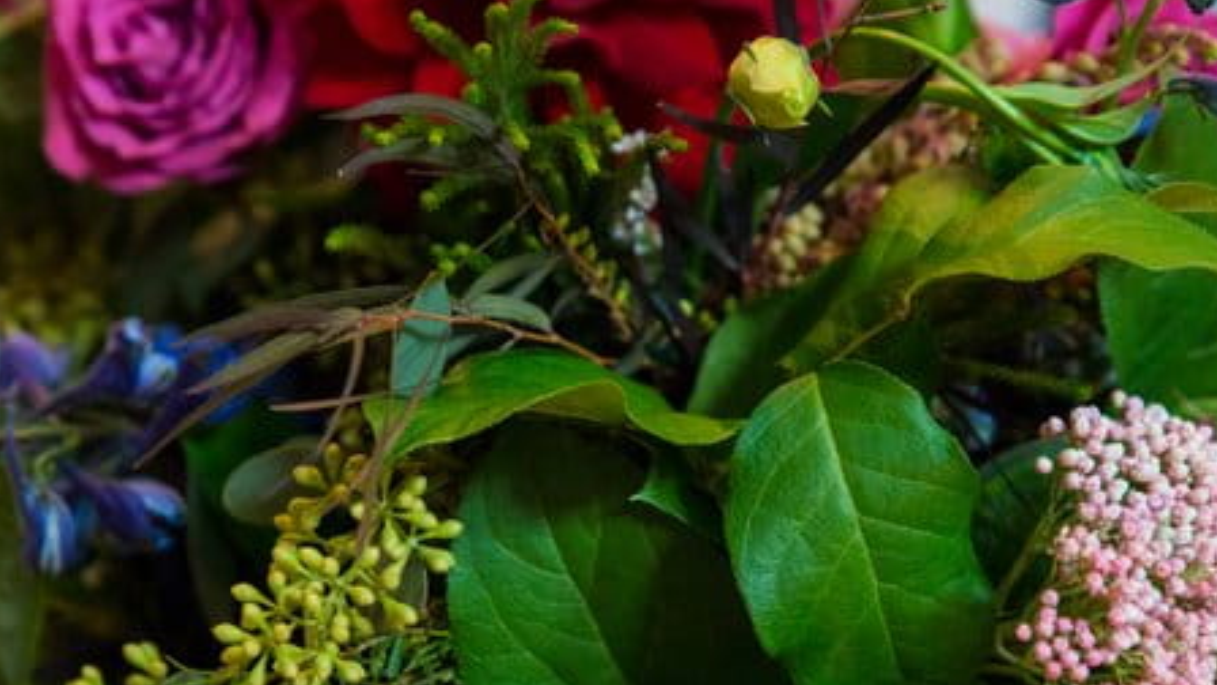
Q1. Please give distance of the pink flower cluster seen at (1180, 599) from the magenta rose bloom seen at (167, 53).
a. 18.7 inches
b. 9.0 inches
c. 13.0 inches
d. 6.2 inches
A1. b

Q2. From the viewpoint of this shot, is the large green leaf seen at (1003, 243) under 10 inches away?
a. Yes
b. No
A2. b

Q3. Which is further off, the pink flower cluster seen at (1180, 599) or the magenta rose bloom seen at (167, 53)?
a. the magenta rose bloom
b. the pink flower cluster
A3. a

